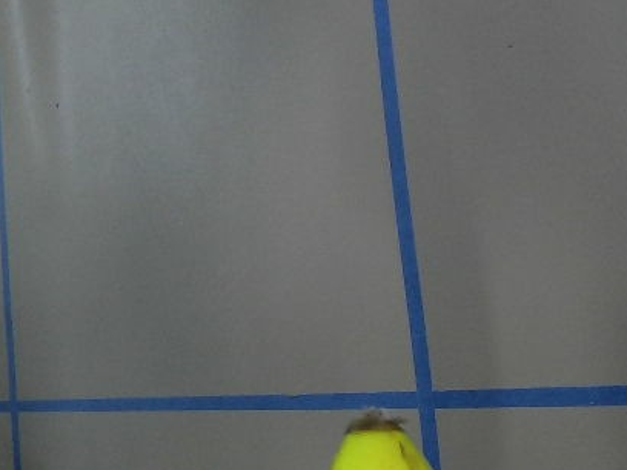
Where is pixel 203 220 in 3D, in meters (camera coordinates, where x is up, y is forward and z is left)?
(0.010, 0.503, 0.077)

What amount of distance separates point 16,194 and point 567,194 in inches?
18.76

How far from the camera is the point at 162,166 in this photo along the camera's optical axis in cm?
52.9

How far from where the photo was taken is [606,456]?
338mm

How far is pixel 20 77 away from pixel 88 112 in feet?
0.33

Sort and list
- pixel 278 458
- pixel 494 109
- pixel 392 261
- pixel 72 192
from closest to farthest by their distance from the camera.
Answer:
pixel 494 109 < pixel 392 261 < pixel 278 458 < pixel 72 192

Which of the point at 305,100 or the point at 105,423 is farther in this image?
the point at 105,423

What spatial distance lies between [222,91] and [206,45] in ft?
0.12

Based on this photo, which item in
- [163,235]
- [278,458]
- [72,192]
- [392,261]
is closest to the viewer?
[392,261]

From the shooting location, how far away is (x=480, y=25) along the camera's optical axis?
39.2 centimetres

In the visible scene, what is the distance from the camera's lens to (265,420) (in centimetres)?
46.3

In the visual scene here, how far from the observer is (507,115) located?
379 mm

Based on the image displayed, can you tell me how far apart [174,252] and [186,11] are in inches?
6.81

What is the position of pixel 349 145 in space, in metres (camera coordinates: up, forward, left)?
(0.055, 0.436, -0.022)

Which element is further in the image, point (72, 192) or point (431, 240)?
point (72, 192)

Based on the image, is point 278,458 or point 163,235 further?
point 163,235

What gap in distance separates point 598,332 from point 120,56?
1.335 feet

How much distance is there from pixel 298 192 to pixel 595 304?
19.6cm

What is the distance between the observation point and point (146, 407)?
527mm

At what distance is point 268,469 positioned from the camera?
0.46m

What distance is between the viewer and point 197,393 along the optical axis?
19.61 inches

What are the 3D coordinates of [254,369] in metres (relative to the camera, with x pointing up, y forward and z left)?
(-0.090, 0.470, 0.039)

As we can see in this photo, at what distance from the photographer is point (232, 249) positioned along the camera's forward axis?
48.6 centimetres
